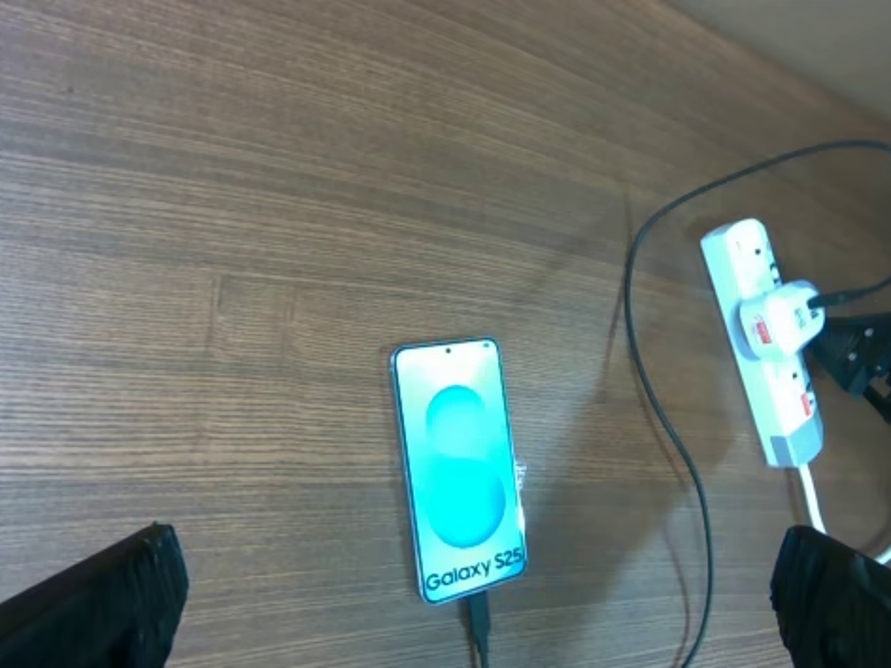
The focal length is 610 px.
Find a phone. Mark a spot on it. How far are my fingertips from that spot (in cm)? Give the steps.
Where the fingertips would meet: pixel (480, 558), depth ~ 9.5 cm
Phone: pixel (453, 421), depth ~ 36.1 cm
Ahead = object depth - fingertip depth = 36.1 - 9.5 = 26.6 cm
Right of the fingertips ~ -1.8 cm
Down from the fingertips ~ 1.3 cm
Straight-line distance = sqrt(ahead**2 + right**2 + down**2) = sqrt(26.6**2 + (-1.8)**2 + 1.3**2) = 26.7 cm
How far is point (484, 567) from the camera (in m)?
0.360
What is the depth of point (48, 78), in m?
0.280
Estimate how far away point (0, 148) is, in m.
0.269
